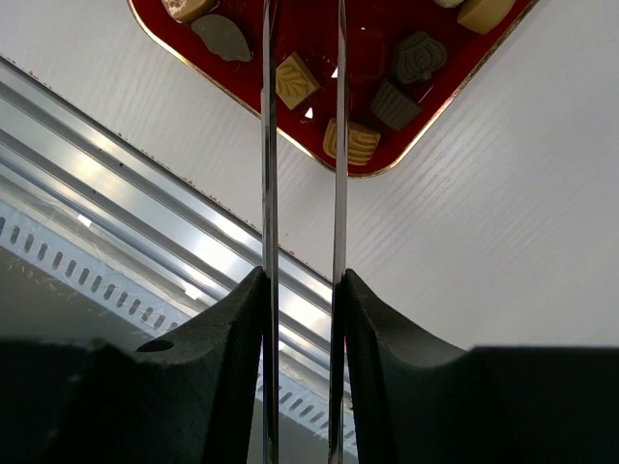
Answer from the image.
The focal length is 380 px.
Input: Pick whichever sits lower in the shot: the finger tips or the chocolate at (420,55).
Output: the finger tips
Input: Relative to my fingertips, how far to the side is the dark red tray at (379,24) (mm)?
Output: 38 right
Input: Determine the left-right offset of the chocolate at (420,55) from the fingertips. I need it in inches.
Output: 2.2 right
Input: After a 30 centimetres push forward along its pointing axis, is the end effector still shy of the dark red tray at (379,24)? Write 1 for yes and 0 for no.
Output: 0
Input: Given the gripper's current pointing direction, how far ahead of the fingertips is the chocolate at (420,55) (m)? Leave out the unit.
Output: 0.101
